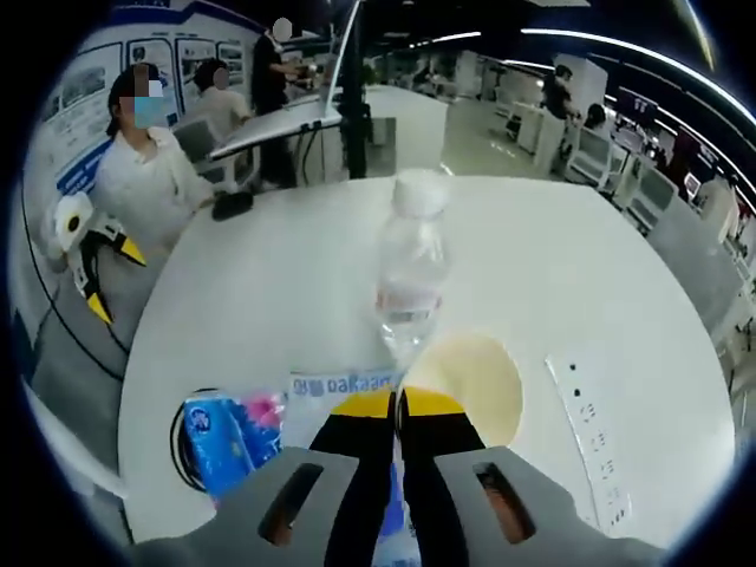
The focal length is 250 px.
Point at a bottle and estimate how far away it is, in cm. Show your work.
Location: (414, 271)
Edge pixels: (379, 266), (447, 270)
Span in pixels = √((447 - 379)² + (270 - 266)²) = 68 px
True span ≈ 4.8 cm
Distance from the camera = focal length · true span / span in pixels = 250 · 4.8 / 68 = 17.6 cm
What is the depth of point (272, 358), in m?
0.24
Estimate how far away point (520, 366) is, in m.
0.24
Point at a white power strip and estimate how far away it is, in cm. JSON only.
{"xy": [581, 377], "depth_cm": 21.9}
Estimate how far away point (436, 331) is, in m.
0.27
